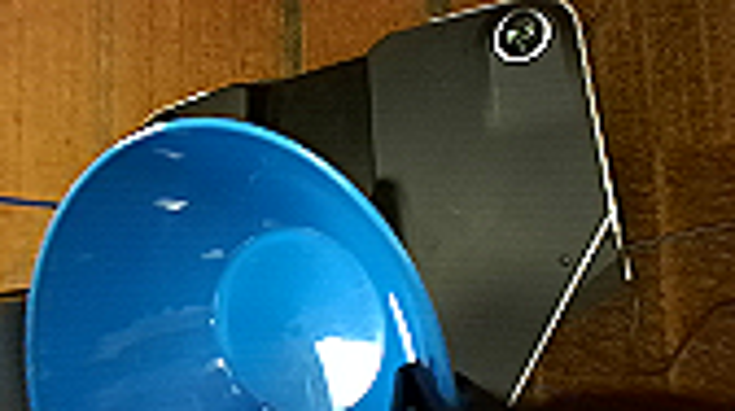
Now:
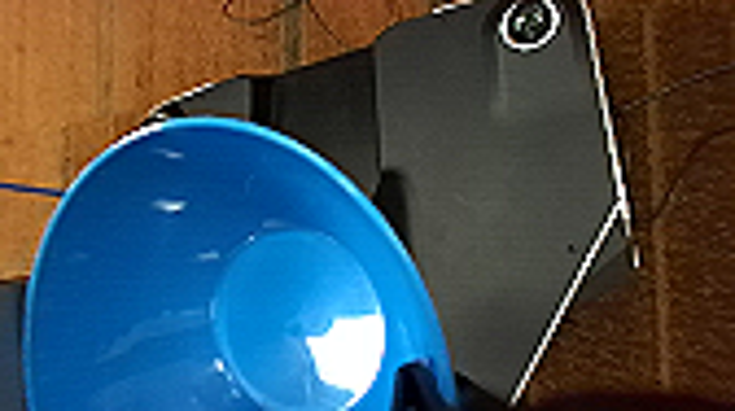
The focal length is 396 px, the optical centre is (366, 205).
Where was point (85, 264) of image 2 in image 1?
on the gripper
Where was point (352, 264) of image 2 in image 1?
moved
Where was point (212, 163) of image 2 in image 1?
on the gripper
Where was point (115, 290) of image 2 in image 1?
moved
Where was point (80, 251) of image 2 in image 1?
on the gripper
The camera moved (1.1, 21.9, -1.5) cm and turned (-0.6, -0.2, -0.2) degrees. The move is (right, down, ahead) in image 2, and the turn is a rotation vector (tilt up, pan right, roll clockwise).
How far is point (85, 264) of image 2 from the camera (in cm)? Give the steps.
Same point in image 1: it moves with the camera, so can't triangulate
Estimated depth ≈ 15.3 cm
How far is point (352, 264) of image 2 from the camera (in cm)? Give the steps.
Same point in image 1: it moved, so can't triangulate
Estimated depth ≈ 16.3 cm
